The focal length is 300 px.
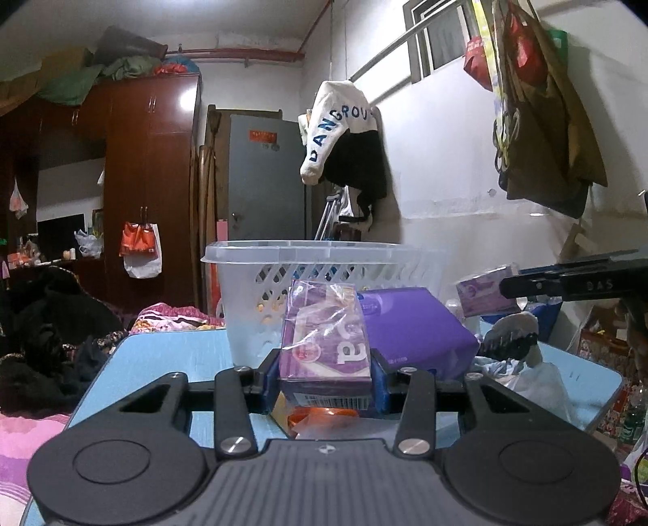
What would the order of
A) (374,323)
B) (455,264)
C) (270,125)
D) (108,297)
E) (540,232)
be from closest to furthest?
(374,323) < (540,232) < (455,264) < (108,297) < (270,125)

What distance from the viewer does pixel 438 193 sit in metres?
1.172

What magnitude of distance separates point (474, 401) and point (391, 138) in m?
1.626

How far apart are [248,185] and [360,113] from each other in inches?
58.94

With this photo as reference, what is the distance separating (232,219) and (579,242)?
2647mm

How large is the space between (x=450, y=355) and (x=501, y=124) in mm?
634

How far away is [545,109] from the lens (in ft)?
1.570

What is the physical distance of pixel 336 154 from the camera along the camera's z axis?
53.95 inches

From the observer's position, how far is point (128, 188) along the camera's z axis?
2011 millimetres

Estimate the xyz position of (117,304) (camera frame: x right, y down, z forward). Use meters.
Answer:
(-1.756, 0.145, 2.126)

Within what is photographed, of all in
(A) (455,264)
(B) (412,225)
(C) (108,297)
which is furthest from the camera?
(C) (108,297)

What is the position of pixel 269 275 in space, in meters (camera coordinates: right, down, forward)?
(-0.050, -0.011, 0.271)

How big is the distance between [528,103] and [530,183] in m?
0.213

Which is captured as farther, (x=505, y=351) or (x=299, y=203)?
(x=299, y=203)

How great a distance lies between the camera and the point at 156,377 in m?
0.268

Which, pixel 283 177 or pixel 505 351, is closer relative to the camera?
pixel 505 351

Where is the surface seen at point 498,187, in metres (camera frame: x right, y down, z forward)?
(0.603, -0.347, 0.880)

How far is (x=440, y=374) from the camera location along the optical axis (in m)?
0.220

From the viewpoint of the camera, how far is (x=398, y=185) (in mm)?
1439

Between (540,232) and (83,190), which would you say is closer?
(540,232)

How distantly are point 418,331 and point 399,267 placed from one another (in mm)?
98

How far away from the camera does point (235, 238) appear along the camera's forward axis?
2717 millimetres

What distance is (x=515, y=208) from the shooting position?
824 mm
